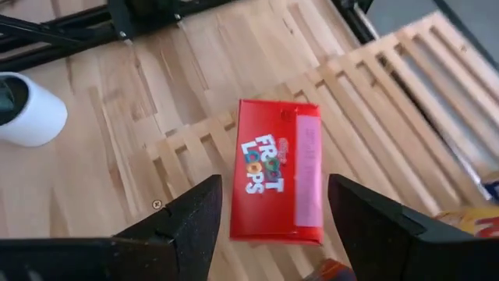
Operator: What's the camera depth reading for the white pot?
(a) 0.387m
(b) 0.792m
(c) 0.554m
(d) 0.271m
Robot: a
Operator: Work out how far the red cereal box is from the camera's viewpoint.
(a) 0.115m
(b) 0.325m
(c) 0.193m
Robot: a
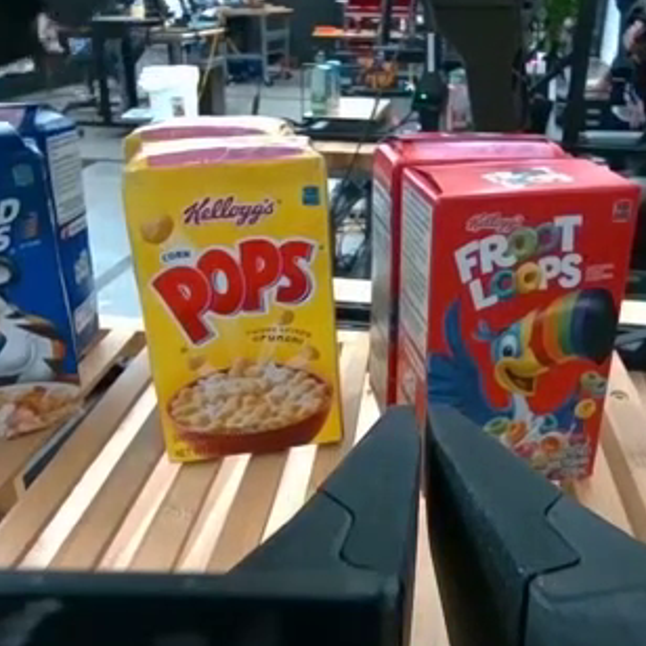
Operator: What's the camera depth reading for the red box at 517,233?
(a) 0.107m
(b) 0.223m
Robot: b
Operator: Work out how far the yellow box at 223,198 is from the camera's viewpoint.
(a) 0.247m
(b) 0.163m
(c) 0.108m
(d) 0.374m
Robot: a
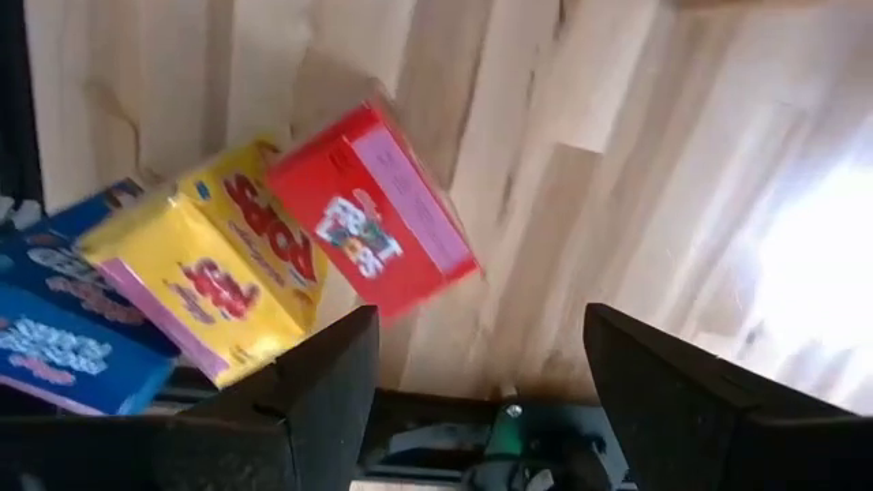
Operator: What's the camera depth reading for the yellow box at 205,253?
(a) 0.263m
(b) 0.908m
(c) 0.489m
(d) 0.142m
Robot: d
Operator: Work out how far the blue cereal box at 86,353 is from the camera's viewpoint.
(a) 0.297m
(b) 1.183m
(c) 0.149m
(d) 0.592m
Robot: c
